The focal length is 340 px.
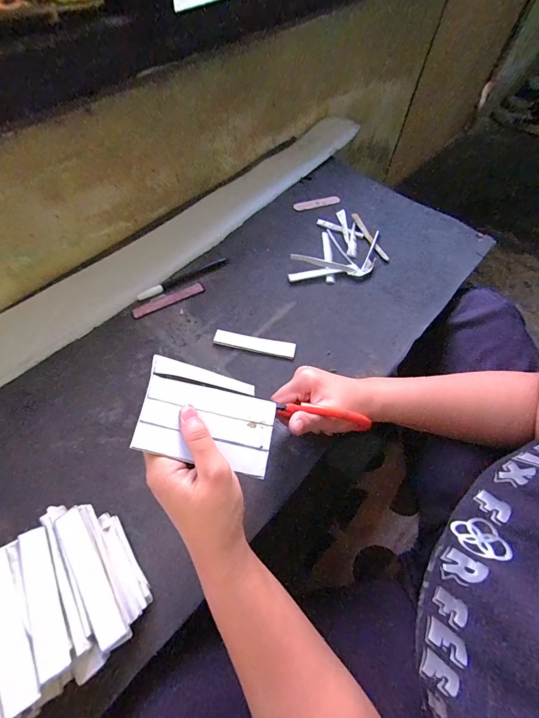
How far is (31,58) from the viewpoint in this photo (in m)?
0.34

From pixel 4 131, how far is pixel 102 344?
0.26 metres

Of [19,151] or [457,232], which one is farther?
[457,232]

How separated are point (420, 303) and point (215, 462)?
1.254ft

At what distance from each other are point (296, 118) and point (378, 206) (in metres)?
0.26

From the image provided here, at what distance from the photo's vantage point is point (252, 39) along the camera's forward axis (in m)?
0.50

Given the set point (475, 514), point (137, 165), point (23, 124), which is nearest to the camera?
point (475, 514)

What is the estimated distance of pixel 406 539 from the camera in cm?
49.7

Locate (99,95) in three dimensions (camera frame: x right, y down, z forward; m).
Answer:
(-0.210, -0.327, 0.394)

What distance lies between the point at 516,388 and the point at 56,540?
46.4cm

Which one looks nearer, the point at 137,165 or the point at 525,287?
the point at 137,165

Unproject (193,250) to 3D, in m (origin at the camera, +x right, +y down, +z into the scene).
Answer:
(-0.122, -0.174, 0.525)

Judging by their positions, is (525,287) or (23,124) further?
(525,287)

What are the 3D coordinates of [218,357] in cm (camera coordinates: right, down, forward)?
(-6.6, -0.3, 43.5)

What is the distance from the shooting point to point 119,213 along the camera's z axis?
1.644 ft

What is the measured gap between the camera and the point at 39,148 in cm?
38.2

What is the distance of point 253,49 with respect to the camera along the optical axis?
51.4cm

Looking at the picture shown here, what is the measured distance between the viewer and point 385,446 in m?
0.55

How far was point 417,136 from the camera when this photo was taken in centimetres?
96.8

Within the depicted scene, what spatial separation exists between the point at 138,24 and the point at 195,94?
4.47 inches

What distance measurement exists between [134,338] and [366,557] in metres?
0.44

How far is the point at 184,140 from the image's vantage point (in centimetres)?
51.4

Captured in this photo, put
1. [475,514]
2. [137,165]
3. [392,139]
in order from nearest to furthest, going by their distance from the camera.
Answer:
[475,514], [137,165], [392,139]
